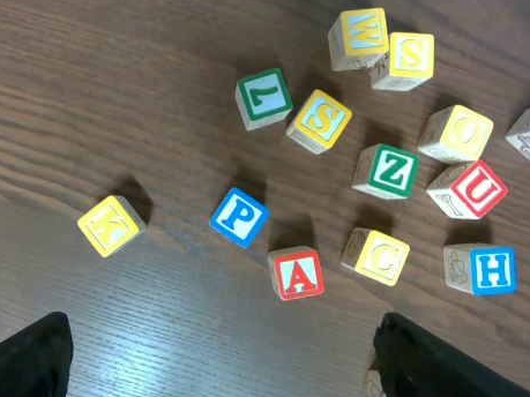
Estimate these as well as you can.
**Suppose the camera faces due south. Is the cube @ (111, 224) on the west or east side of the yellow block @ (383, 255)?
1. west
2. east**
2. east

**After rotating the picture half a turn, is the yellow block @ (383, 255) on the left or right of the cube @ (111, 224)?
1. right
2. left**
2. left

